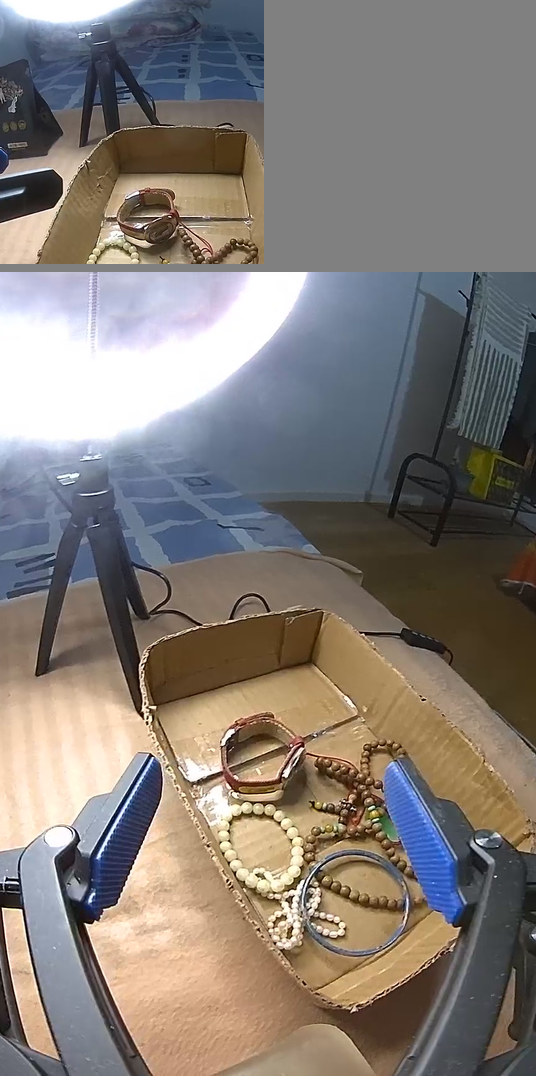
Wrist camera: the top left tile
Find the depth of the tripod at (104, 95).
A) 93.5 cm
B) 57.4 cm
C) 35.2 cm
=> C
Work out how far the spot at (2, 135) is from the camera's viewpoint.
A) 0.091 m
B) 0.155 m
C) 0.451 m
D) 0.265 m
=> C
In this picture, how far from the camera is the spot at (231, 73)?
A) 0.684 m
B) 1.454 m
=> A
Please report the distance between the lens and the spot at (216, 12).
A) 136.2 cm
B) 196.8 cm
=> A
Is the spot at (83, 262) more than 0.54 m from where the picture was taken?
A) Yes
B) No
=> B
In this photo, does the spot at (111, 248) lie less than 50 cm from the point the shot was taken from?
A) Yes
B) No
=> A
